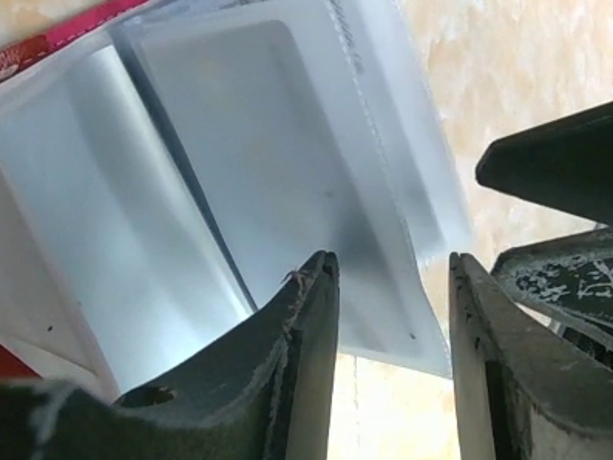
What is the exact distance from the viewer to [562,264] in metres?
0.14

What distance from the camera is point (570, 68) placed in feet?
1.28

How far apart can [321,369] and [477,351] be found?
30 mm

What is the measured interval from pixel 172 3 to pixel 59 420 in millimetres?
153

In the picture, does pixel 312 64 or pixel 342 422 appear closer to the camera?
pixel 312 64

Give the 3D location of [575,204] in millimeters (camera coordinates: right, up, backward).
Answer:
(77, 7, -183)

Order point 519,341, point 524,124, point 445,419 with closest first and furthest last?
1. point 519,341
2. point 445,419
3. point 524,124

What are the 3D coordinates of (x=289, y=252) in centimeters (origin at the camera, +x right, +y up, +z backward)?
(-0.3, -0.5, -15.9)

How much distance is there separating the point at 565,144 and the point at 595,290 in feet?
0.15

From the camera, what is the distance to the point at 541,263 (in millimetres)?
143

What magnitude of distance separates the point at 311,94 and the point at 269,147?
0.02 m

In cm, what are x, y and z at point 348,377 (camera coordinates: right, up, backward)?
(1.5, -5.0, -23.2)

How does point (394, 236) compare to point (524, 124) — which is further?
point (524, 124)

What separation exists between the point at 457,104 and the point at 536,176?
114mm

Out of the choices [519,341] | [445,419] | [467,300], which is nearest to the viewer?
[519,341]

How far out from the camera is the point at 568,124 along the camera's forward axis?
0.558ft

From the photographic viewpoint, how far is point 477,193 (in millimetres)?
300

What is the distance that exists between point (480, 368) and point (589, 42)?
1.296 feet

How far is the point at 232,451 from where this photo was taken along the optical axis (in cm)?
5.6

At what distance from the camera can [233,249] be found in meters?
0.17

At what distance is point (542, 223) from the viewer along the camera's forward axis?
0.36 meters

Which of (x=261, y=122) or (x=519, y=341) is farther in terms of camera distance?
(x=261, y=122)

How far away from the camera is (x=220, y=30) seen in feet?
0.42
